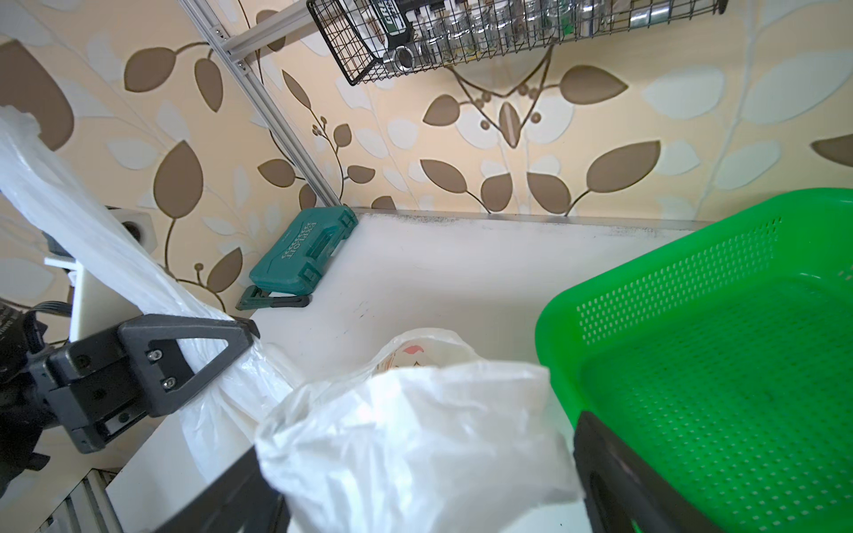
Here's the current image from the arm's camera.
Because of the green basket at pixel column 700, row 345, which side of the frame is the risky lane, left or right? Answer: right
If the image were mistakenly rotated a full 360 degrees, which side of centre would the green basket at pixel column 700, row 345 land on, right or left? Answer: right
